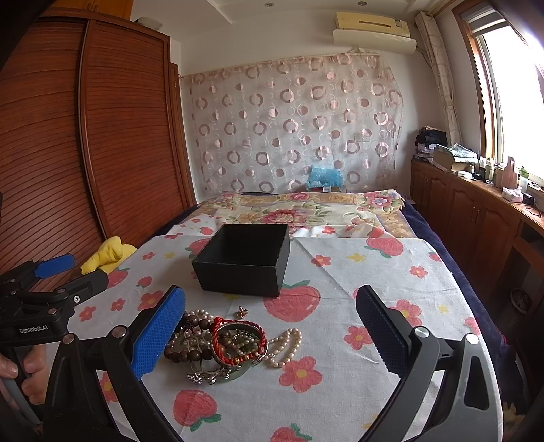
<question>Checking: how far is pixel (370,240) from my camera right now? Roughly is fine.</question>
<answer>approximately 39 cm</answer>
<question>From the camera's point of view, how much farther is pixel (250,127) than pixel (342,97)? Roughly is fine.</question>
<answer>approximately 31 cm</answer>
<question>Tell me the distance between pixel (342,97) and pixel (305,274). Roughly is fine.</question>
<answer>approximately 203 cm</answer>
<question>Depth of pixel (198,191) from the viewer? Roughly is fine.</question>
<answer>approximately 242 cm</answer>
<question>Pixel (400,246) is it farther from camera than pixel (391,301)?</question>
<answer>yes</answer>
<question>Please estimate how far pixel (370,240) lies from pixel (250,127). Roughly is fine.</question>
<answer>approximately 197 cm</answer>
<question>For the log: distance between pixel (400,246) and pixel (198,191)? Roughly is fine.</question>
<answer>approximately 241 cm</answer>
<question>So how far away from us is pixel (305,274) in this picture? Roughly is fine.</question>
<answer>approximately 33 cm</answer>
